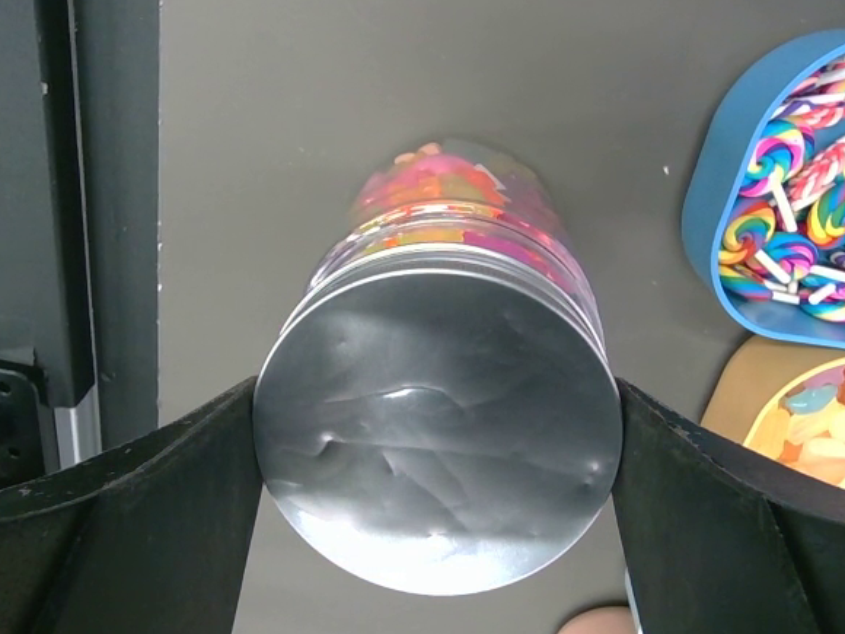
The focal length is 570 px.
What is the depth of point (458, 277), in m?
0.11
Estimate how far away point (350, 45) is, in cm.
20.3
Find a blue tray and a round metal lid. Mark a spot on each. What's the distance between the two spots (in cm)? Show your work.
Blue tray: pixel (742, 114), depth ≈ 18.4 cm
Round metal lid: pixel (439, 419), depth ≈ 12.3 cm
Offset in the image plane ≈ 13.0 cm
Depth offset = 18.4 − 12.3 = 6.1 cm
Total distance = √(offset in the image plane² + depth offset²) = √(13.0² + 6.1²) = 14.4 cm
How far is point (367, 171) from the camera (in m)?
0.22
